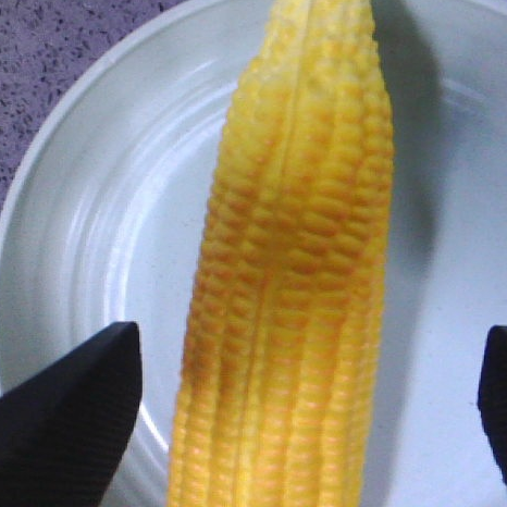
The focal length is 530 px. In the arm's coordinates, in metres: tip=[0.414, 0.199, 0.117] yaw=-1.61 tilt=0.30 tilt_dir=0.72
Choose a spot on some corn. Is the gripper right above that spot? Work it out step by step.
Corn: pixel (281, 343)
Going straight down, the gripper lands at: (318, 361)
Error right in the picture ~ -0.007 m
Error up in the picture ~ 0.006 m
Picture right, in the arm's axes = (cos(yaw), sin(yaw)) = (cos(-1.61), sin(-1.61)) = (-0.039, -0.999)
Picture up, in the arm's axes = (-sin(yaw), cos(yaw)) = (0.999, -0.039)
Move = error right * picture right + error up * picture up = -0.007 * (-0.039, -0.999) + 0.006 * (0.999, -0.039) = (0.006, 0.007) m
New position = tip + move = (0.414, 0.199) + (0.006, 0.007) = (0.420, 0.206) m
Length of the move = sqrt(0.006**2 + 0.007**2) = 0.009 m
Lined up (within 0.02 m)? 0.009 < 0.02, so yes
